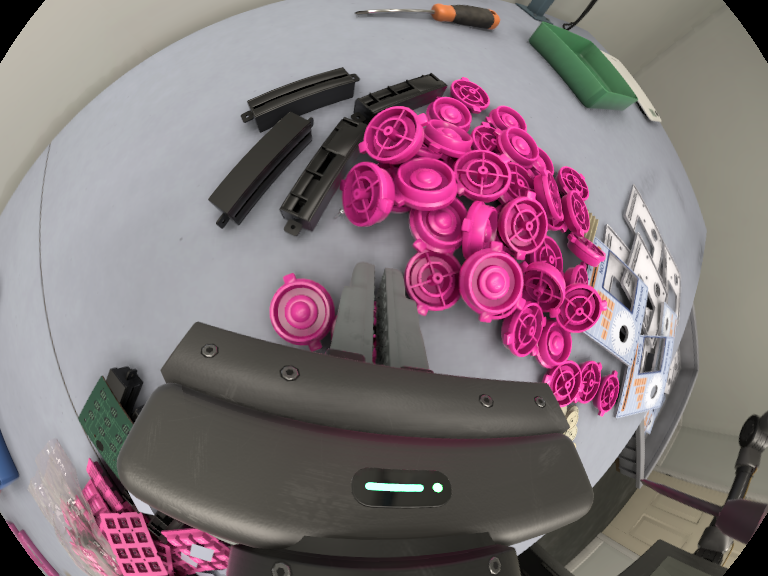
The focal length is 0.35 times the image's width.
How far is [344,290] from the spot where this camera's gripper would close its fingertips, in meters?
0.039

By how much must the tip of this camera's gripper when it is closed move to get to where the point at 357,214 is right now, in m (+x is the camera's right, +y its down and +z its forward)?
(-0.012, -0.041, 0.008)

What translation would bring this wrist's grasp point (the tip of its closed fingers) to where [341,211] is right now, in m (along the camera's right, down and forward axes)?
(-0.022, -0.044, 0.010)

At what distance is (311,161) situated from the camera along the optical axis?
0.151 m

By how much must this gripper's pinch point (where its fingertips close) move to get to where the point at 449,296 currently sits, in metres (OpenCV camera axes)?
(0.047, 0.010, 0.018)

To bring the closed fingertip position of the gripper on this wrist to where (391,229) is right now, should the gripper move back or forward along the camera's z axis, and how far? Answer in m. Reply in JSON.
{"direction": "forward", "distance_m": 0.019}

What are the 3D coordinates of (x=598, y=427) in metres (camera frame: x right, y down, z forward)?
(0.225, 0.146, 0.190)

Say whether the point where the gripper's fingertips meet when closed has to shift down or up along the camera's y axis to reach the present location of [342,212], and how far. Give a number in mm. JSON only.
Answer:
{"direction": "up", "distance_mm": 43}

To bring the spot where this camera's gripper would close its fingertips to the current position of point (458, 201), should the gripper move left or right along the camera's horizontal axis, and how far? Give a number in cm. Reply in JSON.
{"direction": "right", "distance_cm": 5.1}

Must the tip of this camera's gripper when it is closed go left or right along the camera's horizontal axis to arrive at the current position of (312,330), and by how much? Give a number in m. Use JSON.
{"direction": "left", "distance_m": 0.036}

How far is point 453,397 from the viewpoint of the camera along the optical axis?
63 mm

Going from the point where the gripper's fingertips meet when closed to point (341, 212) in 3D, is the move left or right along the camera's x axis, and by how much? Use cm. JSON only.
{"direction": "left", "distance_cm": 2.2}

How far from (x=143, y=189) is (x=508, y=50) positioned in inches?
17.42

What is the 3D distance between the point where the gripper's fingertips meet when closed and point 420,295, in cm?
3.0

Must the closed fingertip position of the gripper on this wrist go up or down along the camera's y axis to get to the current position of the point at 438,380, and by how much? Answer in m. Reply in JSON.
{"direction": "down", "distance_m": 0.029}

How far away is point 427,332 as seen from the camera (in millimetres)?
168

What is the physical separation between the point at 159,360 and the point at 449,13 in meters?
0.462

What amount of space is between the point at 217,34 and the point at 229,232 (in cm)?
27.3

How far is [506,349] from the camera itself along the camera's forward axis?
17.7cm
